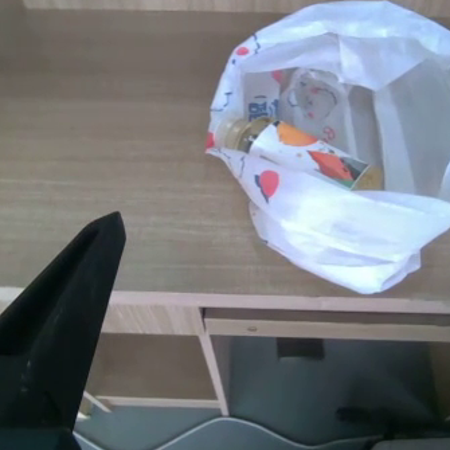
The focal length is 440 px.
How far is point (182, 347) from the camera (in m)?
0.992
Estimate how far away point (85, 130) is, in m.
0.523
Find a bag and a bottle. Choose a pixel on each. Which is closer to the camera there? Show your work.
Bag: pixel (355, 71), depth: about 51.4 cm
Bottle: pixel (262, 136), depth: about 44.0 cm
Compare the depths: 44.0 < 51.4
Closer: bottle
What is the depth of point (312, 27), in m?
0.485
